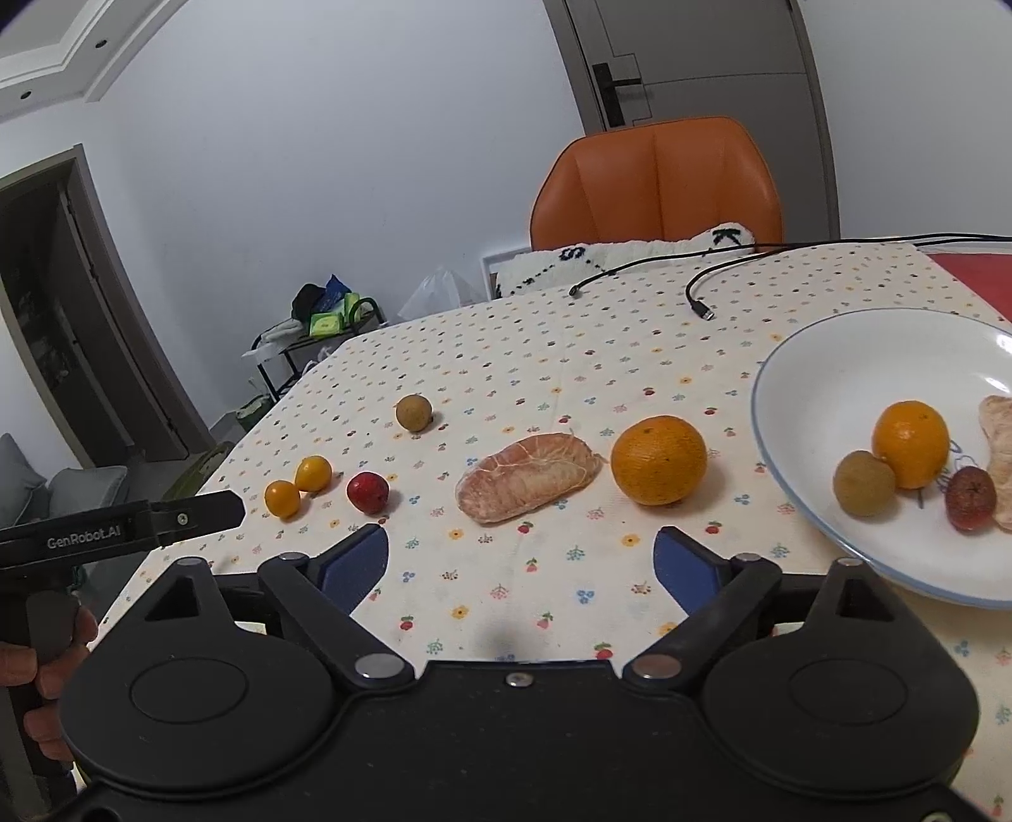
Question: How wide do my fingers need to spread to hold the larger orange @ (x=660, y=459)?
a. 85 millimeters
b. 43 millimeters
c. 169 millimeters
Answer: b

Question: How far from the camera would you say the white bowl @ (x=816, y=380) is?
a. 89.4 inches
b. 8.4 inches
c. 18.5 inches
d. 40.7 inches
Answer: b

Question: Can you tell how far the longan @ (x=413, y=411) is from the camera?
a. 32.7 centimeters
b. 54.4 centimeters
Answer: a

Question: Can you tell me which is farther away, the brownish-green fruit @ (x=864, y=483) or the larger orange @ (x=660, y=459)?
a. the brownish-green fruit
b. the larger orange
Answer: b

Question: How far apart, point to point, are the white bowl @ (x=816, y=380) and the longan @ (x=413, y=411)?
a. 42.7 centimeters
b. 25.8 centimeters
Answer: b

